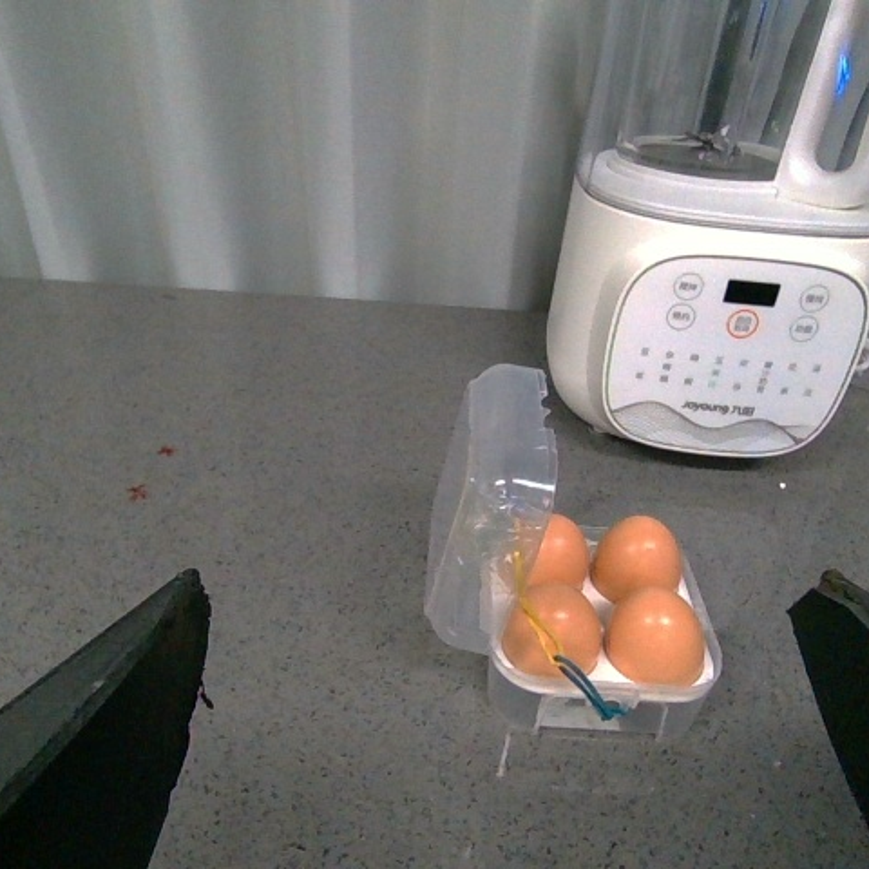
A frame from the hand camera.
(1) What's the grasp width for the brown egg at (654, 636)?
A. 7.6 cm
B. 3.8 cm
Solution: B. 3.8 cm
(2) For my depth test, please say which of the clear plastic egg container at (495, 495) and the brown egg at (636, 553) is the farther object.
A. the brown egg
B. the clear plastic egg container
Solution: A. the brown egg
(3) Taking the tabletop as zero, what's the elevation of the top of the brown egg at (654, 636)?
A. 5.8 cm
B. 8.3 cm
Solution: A. 5.8 cm
